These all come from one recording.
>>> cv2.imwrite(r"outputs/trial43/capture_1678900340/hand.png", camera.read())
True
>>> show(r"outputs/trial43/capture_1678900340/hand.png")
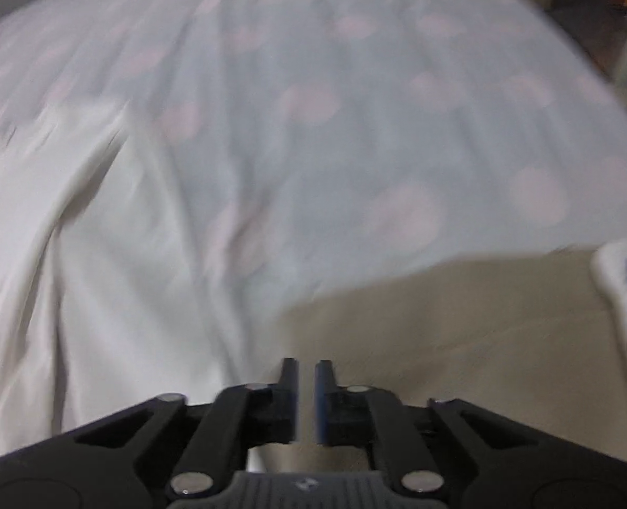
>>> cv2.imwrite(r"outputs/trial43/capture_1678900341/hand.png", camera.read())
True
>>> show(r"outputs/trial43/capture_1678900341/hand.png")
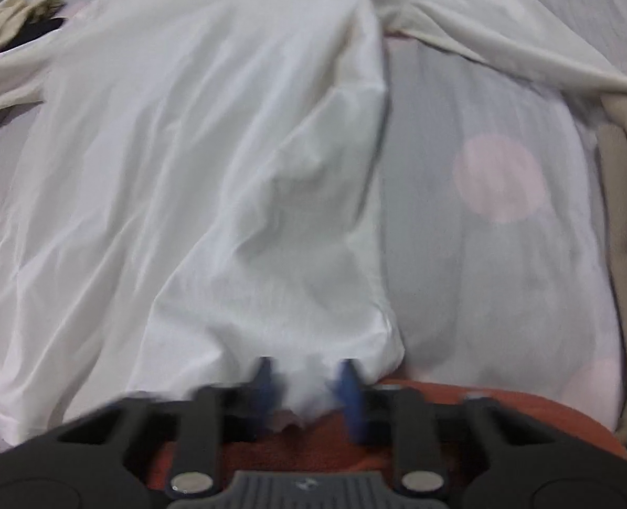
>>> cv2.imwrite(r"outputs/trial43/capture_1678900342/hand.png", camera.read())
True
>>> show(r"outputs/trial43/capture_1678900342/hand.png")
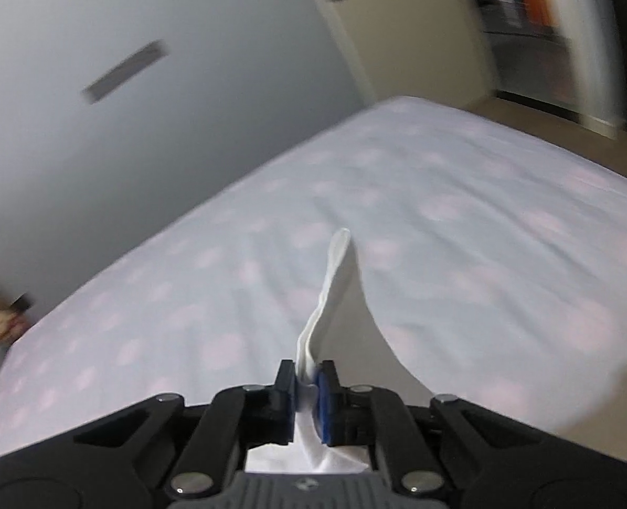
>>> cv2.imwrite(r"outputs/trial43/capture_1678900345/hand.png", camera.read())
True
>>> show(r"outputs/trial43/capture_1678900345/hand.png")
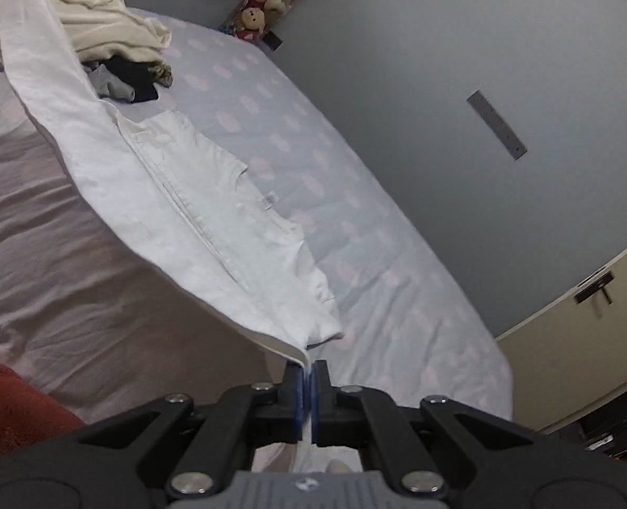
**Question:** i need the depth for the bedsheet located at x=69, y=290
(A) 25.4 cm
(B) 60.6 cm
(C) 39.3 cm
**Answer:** (C) 39.3 cm

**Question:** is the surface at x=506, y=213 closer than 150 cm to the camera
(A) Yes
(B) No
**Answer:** (B) No

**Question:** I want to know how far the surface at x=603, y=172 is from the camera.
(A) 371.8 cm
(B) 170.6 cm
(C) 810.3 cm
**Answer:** (B) 170.6 cm

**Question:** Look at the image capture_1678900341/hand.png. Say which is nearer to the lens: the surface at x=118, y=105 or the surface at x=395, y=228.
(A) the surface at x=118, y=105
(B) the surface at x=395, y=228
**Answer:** (B) the surface at x=395, y=228

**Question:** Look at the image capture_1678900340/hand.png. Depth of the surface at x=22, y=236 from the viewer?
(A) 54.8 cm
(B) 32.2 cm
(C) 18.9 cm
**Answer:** (B) 32.2 cm

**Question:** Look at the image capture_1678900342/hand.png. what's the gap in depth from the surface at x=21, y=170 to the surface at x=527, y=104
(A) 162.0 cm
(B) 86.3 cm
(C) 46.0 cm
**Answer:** (C) 46.0 cm

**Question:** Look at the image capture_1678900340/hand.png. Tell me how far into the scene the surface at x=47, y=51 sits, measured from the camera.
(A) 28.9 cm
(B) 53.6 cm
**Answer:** (B) 53.6 cm

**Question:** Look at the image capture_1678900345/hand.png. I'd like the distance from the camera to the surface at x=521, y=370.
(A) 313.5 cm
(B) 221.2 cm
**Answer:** (B) 221.2 cm

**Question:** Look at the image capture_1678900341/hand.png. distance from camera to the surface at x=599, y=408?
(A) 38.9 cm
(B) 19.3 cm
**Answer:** (B) 19.3 cm

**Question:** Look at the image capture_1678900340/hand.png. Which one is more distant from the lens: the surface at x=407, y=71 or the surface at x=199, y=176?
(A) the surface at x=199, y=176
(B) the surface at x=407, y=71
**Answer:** (B) the surface at x=407, y=71

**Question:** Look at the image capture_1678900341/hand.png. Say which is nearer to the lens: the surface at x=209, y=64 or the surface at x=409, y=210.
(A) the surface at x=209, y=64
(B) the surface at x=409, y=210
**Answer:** (B) the surface at x=409, y=210

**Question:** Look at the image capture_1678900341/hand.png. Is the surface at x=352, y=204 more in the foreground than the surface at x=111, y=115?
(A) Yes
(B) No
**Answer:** (A) Yes

